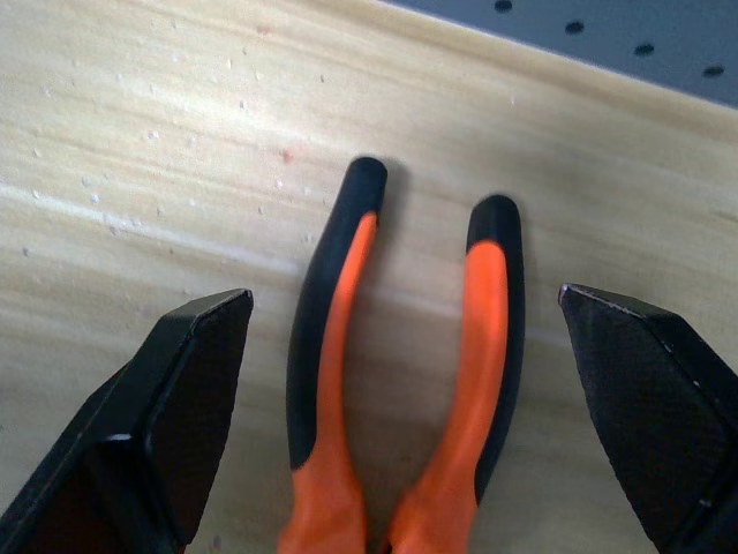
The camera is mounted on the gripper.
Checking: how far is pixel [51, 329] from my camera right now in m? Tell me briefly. From the viewpoint of this photo, pixel [51, 329] is 0.117 m away.
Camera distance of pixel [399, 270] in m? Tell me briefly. Pixel [399, 270] is at a depth of 0.133 m.
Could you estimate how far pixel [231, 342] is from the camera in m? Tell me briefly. Relative to the camera, pixel [231, 342] sits at a depth of 0.087 m.
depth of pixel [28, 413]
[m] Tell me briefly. Relative to the camera, pixel [28, 413] sits at a depth of 0.112 m.
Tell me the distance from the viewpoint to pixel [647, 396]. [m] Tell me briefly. The camera sees pixel [647, 396] at a depth of 0.071 m.
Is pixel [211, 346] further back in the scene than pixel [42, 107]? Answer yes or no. No
